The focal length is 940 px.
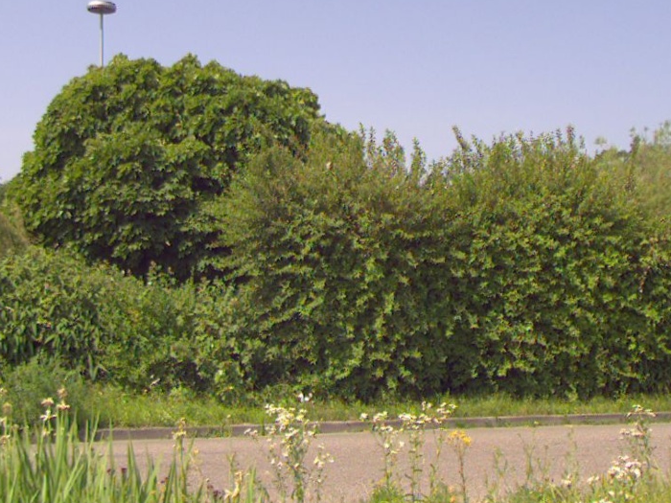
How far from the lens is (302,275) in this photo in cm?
1190

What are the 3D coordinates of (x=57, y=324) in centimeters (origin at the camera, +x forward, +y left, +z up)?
(1144, 343, -86)

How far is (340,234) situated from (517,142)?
139 inches

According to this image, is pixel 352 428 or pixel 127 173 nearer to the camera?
pixel 352 428

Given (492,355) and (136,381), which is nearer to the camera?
(136,381)

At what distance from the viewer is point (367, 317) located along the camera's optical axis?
38.6 feet

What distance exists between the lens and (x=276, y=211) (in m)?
12.2

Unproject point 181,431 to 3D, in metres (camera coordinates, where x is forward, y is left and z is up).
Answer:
(10.14, 1.68, -1.89)

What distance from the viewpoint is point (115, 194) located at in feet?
44.7

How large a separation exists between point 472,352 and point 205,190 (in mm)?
4726

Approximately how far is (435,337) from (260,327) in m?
2.35

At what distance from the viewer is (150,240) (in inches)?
547

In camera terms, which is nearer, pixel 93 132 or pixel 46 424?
pixel 46 424

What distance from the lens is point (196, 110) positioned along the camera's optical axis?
47.2 feet

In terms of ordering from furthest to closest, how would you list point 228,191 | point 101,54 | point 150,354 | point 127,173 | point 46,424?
point 101,54 > point 127,173 > point 228,191 > point 150,354 > point 46,424

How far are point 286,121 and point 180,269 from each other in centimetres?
288

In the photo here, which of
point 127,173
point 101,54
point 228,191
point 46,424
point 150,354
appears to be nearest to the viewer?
point 46,424

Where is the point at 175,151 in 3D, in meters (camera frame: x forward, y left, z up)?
(13.94, 2.38, 1.42)

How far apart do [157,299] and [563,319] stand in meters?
5.38

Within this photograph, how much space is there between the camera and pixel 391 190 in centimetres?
1215

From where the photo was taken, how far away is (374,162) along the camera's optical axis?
12.5 m

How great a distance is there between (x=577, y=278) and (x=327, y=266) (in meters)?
3.58

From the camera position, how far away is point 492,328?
12.5 m
